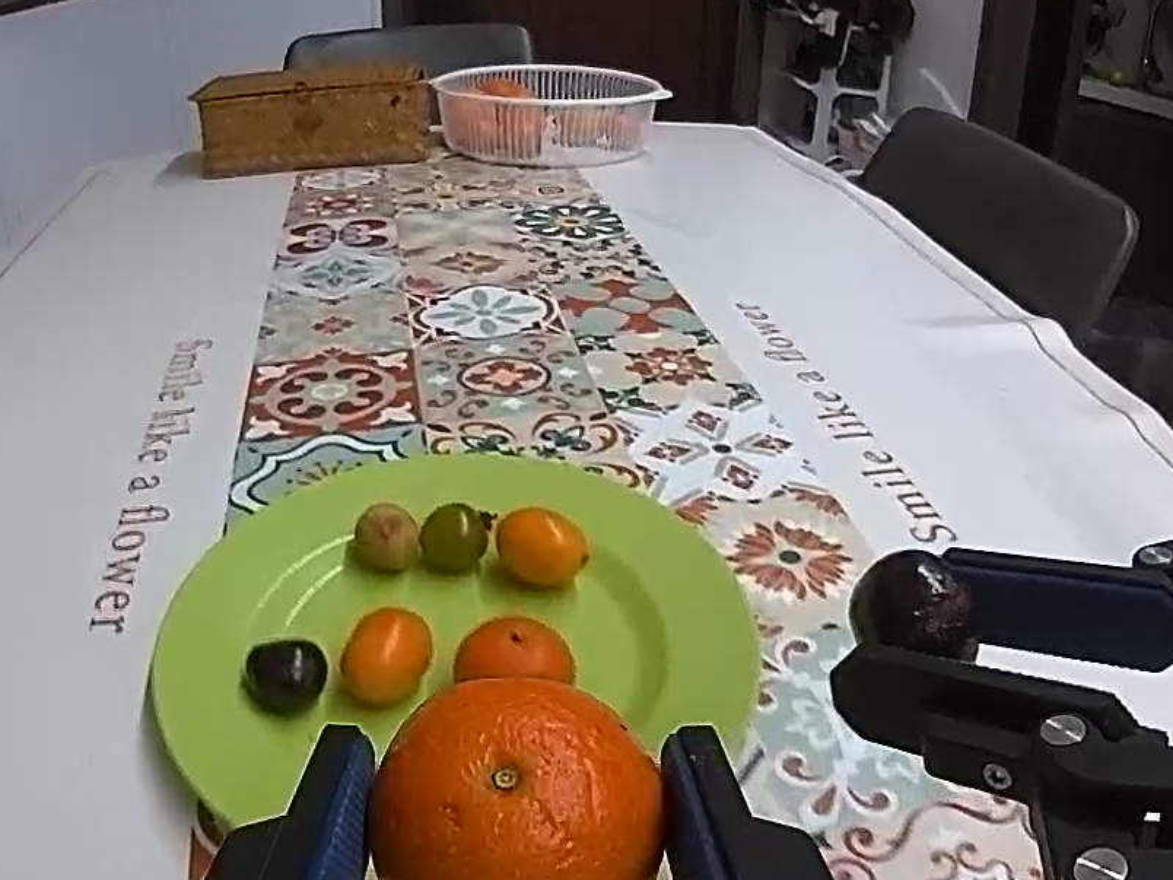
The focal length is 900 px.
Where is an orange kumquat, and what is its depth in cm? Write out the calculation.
Position in the image: (543, 545)
Edges: (495, 549), (588, 549)
Size in pixels = 588 − 495 = 93 px
Physical size ≈ 3.7 cm
Depth = focal length × physical size ÷ size in pixels = 900 × 3.7 ÷ 93 = 35.8 cm
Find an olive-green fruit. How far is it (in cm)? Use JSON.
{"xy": [455, 537], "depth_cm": 36.0}
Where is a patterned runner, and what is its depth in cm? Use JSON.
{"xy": [485, 348], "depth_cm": 54.6}
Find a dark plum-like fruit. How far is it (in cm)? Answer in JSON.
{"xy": [288, 676], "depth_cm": 29.7}
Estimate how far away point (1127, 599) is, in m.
0.128
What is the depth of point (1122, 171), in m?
1.727
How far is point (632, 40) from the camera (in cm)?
216.1
